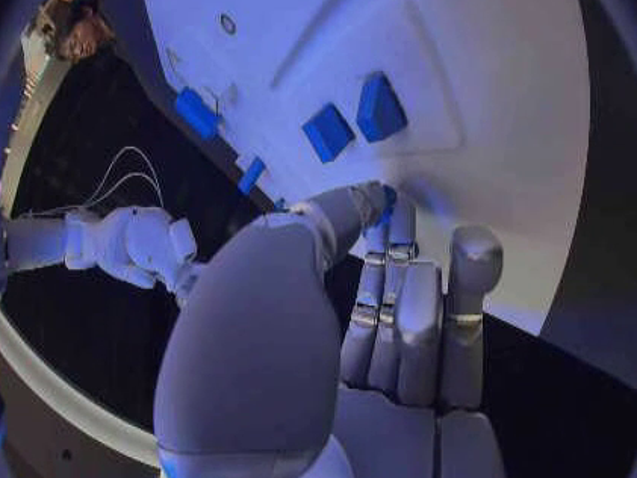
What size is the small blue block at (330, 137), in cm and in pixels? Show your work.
Actual span ≈ 2.1 cm
Edge pixels: (315, 115), (341, 152)
Span in the image = √((341 − 315)² + (152 − 115)²) = 45 px
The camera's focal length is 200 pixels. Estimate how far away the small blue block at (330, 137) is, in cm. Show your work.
Distance = focal length × actual span / span in the image = 200 × 2.1 / 45 = 9.3 cm
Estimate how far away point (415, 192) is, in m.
0.114
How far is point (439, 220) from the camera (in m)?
0.116
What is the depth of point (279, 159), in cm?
20.6
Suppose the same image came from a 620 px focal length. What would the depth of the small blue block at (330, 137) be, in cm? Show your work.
Distance = focal length × actual span / span in the image = 620 × 2.1 / 45 = 28.9 cm
